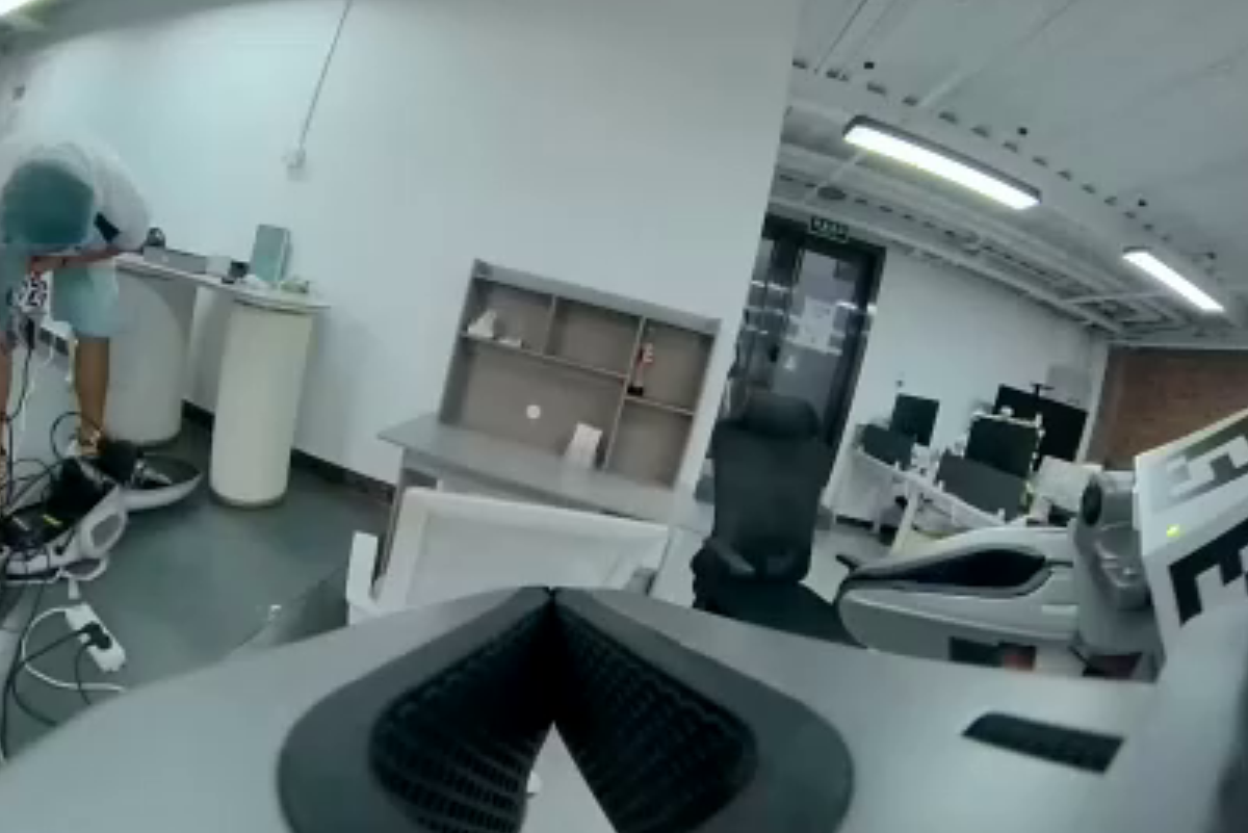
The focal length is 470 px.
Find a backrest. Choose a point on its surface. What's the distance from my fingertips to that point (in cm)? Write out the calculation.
Where the fingertips would meet: at (593, 571), depth ≈ 11.0 cm
Backrest: at (460, 547), depth ≈ 72.3 cm
Forward = object depth - fingertip depth = 72.3 - 11.0 = 61.3 cm
Right of the fingertips ≈ -17.1 cm
Down from the fingertips ≈ 25.9 cm
Straight-line distance = √(forward² + right² + down²) = √(61.3² + (-17.1)² + 25.9²) = 68.7 cm
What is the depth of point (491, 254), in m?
1.761
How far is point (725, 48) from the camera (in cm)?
161.5
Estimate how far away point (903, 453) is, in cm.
319.9
